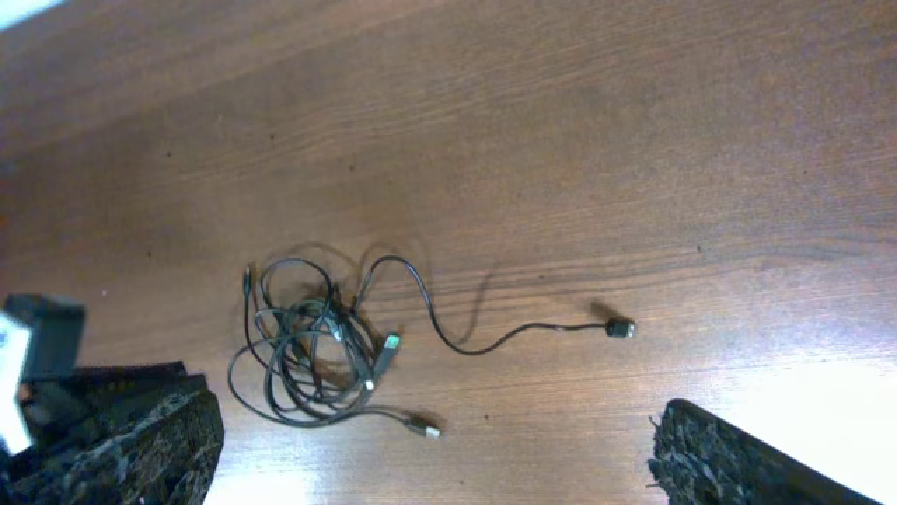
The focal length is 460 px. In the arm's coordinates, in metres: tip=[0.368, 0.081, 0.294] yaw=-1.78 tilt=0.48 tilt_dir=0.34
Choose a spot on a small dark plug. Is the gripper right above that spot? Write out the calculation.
Small dark plug: pixel (621, 328)
Going straight down, the gripper lands at: (540, 285)
Offset right in the image ≈ 0.065 m
Offset up in the image ≈ -0.033 m
Image right, in the arm's axes = (cos(yaw), sin(yaw)) = (cos(-1.78), sin(-1.78)) = (-0.208, -0.978)
Image up, in the arm's axes = (-sin(yaw), cos(yaw)) = (0.978, -0.208)
Move = offset right × image right + offset up × image up = 0.065 × (-0.208, -0.978) + (-0.033) × (0.978, -0.208) = (-0.046, -0.057) m
Goal = tip + move = (0.368, 0.081) + (-0.046, -0.057) = (0.322, 0.024) m
Length of the move = √((-0.046)² + (-0.057)²) = 0.073 m
Lined up (within 0.02 m)? 0.073 ≥ 0.02, so no
